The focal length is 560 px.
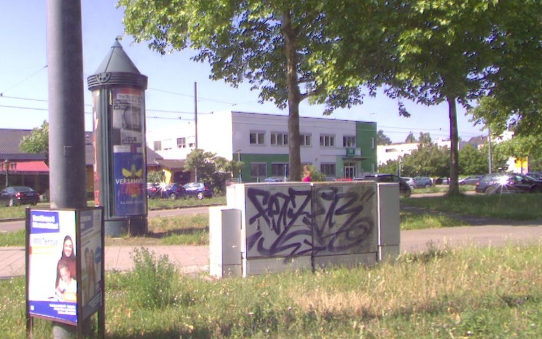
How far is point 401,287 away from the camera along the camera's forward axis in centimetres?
706

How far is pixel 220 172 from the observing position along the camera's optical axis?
5133 cm

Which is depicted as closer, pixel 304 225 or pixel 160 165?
pixel 304 225

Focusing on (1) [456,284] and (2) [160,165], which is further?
(2) [160,165]

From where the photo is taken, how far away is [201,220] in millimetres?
18731

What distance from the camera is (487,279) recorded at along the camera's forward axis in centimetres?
749

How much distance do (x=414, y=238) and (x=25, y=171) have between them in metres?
39.4

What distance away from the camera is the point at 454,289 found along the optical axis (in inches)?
276

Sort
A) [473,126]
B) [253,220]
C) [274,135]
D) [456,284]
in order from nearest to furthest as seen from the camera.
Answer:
[456,284] < [253,220] < [473,126] < [274,135]

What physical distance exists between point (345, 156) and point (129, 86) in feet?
224

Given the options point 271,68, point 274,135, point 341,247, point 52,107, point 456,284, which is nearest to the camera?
point 52,107

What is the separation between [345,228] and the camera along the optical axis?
912 centimetres

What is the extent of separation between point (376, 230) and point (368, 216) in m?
0.27

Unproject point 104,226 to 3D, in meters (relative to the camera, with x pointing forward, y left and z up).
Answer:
(4.78, 1.48, -0.48)

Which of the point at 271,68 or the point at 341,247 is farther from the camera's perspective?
the point at 271,68

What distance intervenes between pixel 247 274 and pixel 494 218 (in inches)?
534

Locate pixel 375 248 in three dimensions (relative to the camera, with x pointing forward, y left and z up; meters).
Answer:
(9.34, -1.67, -1.24)

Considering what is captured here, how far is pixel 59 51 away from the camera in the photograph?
4384mm

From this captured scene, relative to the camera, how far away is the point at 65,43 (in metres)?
4.38

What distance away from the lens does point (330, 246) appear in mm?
8983

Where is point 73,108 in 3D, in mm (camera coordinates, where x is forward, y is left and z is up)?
(4406, 1625, 488)

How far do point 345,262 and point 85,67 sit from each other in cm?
576

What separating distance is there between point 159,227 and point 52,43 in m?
13.5
